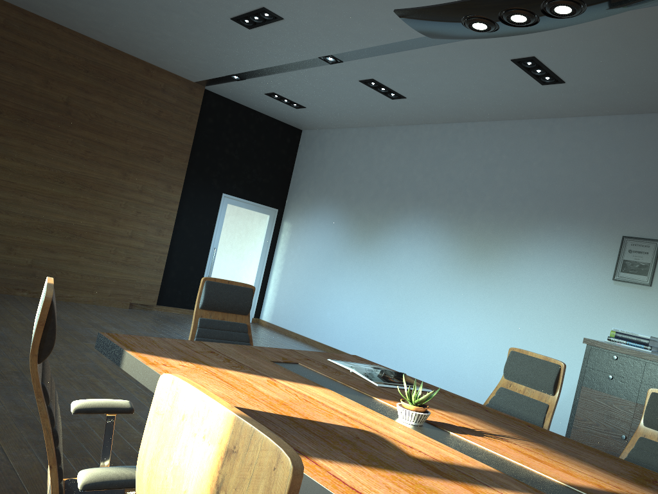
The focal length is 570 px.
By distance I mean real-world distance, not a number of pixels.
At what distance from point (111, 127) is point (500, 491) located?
8031 mm

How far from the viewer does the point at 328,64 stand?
22.4 feet

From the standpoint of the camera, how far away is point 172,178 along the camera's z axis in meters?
9.04

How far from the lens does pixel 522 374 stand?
11.3ft

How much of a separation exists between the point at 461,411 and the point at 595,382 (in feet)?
10.3

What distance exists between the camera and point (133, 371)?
7.90ft

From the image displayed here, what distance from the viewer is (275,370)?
9.23ft

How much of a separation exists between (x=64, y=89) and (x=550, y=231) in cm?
666

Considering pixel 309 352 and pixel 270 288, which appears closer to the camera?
pixel 309 352

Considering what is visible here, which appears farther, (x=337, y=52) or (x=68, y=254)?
(x=68, y=254)

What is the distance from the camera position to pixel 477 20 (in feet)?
7.98

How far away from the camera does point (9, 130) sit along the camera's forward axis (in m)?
7.48

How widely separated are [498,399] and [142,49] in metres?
6.91

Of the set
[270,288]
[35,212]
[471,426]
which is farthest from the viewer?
[270,288]

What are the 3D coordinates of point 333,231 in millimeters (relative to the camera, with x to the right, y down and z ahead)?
(70, -695, 9552)

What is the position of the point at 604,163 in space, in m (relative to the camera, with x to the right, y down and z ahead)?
(3.08, -1.23, 6.37)

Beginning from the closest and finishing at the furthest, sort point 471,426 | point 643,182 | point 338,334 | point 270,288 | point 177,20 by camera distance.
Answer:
point 471,426 → point 643,182 → point 177,20 → point 338,334 → point 270,288

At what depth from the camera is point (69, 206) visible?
8106 millimetres

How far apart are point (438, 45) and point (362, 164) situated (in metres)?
3.74

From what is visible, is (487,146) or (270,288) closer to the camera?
(487,146)

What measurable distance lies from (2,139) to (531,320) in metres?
7.08

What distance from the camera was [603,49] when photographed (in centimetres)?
492

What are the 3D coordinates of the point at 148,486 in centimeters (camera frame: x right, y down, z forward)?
(-30, 36, 96)
